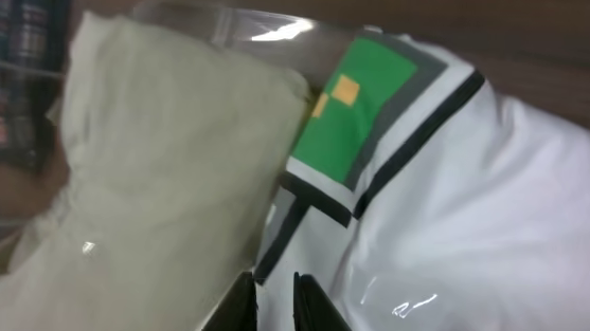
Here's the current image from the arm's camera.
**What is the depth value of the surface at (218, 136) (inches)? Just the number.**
5.5

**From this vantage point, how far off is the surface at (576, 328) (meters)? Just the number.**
0.129

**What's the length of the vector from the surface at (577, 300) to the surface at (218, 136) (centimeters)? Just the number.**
14.7

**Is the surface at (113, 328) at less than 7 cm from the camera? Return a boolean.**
false

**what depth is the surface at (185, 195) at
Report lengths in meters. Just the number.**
0.137

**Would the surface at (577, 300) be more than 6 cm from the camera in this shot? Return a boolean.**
true

